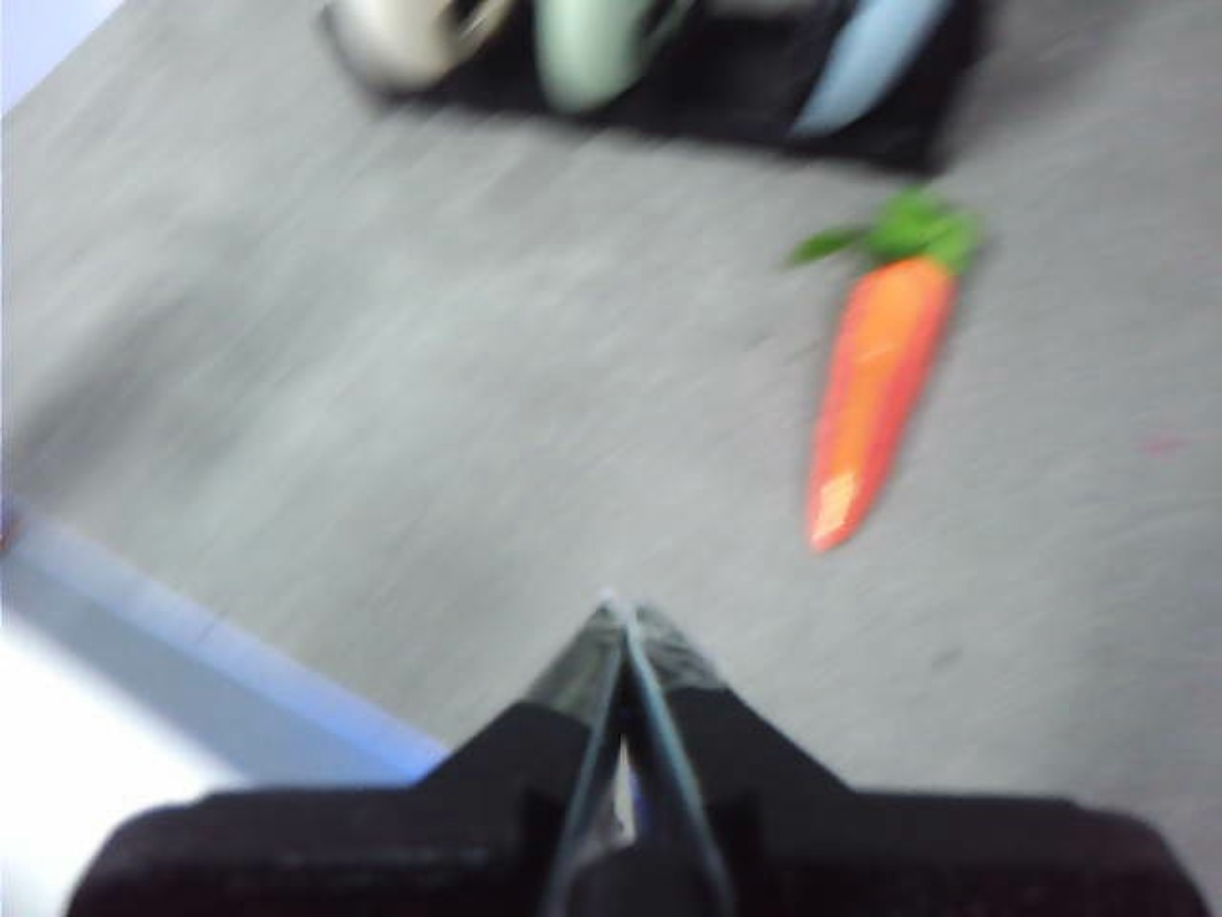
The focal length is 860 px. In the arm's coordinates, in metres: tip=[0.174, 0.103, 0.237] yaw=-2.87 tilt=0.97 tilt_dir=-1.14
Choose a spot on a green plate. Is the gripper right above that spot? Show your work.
Green plate: at (594, 46)
Where the gripper would land: (750, 858)
Offset right in the image ≈ -0.050 m
Offset up in the image ≈ 0.389 m
Image right, in the arm's axes = (cos(yaw), sin(yaw)) = (cos(-2.87), sin(-2.87)) = (-0.963, -0.268)
Image up, in the arm's axes = (-sin(yaw), cos(yaw)) = (0.268, -0.963)
Move = offset right × image right + offset up × image up = -0.050 × (-0.963, -0.268) + 0.389 × (0.268, -0.963) = (0.152, -0.361) m
Goal = tip + move = (0.174, 0.103) + (0.152, -0.361) = (0.326, -0.258) m
Distance to move = √(0.152² + (-0.361)²) = 0.392 m
Lined up (within 0.02 m)? 0.392 ≥ 0.02, so no
